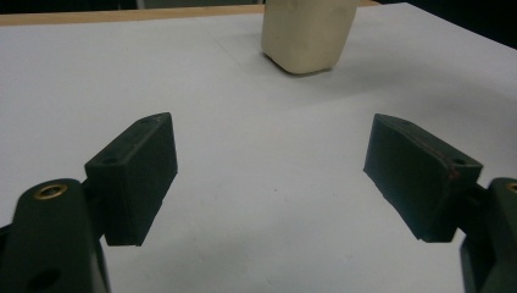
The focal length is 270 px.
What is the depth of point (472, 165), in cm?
7.2
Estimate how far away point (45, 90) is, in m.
0.233
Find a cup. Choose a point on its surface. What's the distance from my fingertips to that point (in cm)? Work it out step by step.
Where the fingertips would meet: pixel (270, 135), depth ≈ 10.8 cm
Cup: pixel (309, 37), depth ≈ 27.3 cm
Forward = object depth - fingertip depth = 27.3 - 10.8 = 16.5 cm
Right of the fingertips ≈ 4.7 cm
Down from the fingertips ≈ -10.8 cm
Total distance = sqrt(forward^2 + right^2 + down^2) = sqrt(16.5^2 + 4.7^2 + (-10.8)^2) = 20.3 cm
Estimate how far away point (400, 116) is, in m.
0.279
